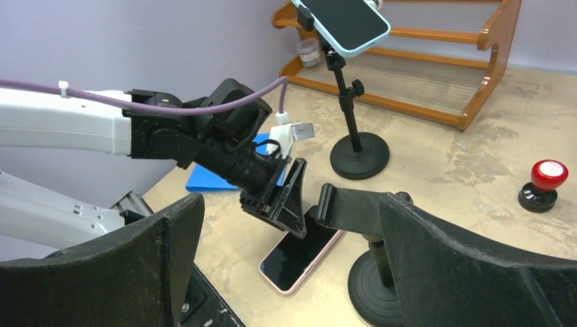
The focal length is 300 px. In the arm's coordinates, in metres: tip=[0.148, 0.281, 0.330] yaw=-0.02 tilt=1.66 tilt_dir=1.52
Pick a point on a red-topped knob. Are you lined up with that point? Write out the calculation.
Red-topped knob: pixel (550, 172)
Spot straight below the gripper: below the picture
Offset right in the picture ≈ 0.258 m
Offset up in the picture ≈ 0.157 m
Picture right, in the arm's axes = (cos(yaw), sin(yaw)) = (cos(-0.02), sin(-0.02)) = (1.000, -0.020)
Picture up, in the arm's axes = (-sin(yaw), cos(yaw)) = (0.020, 1.000)
Move = offset right × picture right + offset up × picture up = 0.258 × (1.000, -0.020) + 0.157 × (0.020, 1.000) = (0.261, 0.152) m
Target = tip + move = (0.148, 0.281) + (0.261, 0.152) = (0.409, 0.433) m
Distance to move = √(0.261² + 0.152²) = 0.302 m
Lined up (within 0.02 m)? 0.302 ≥ 0.02, so no
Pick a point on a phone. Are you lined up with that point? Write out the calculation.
Phone: pixel (293, 258)
Spot straight below the gripper: below the picture
Offset right in the picture ≈ -0.101 m
Offset up in the picture ≈ 0.132 m
Picture right, in the arm's axes = (cos(yaw), sin(yaw)) = (cos(-0.02), sin(-0.02)) = (1.000, -0.020)
Picture up, in the arm's axes = (-sin(yaw), cos(yaw)) = (0.020, 1.000)
Move = offset right × picture right + offset up × picture up = -0.101 × (1.000, -0.020) + 0.132 × (0.020, 1.000) = (-0.098, 0.134) m
Target = tip + move = (0.148, 0.281) + (-0.098, 0.134) = (0.050, 0.415) m
Distance to move = √((-0.098)² + 0.134²) = 0.166 m
Lined up (within 0.02 m)? 0.166 ≥ 0.02, so no
